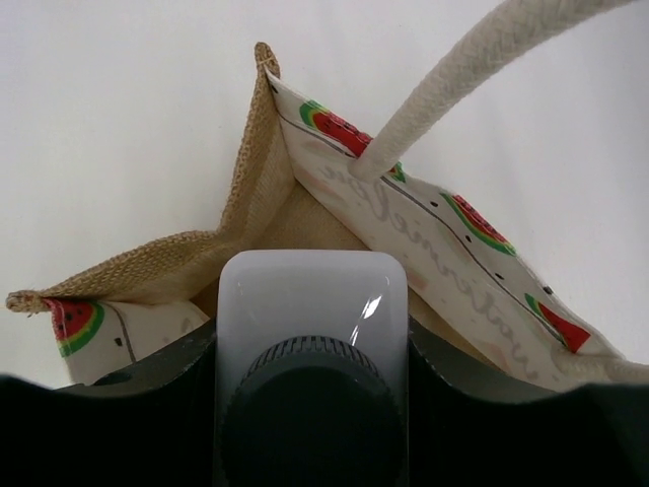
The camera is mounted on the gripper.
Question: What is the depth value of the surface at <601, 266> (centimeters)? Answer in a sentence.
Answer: Looking through the camera, the surface at <601, 266> is about 29.4 cm away.

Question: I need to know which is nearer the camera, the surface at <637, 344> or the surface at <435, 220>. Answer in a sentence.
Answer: Looking at the surface at <637, 344> and the surface at <435, 220>, the camera sits closer to the surface at <435, 220>.

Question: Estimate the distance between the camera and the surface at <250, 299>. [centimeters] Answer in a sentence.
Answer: The depth of the surface at <250, 299> is 10.5 cm.

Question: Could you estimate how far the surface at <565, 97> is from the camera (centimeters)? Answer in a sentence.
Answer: The surface at <565, 97> lies at roughly 31.1 cm from the camera.

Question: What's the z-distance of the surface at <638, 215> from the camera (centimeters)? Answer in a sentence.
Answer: The distance from the camera to the surface at <638, 215> is 29.9 cm.

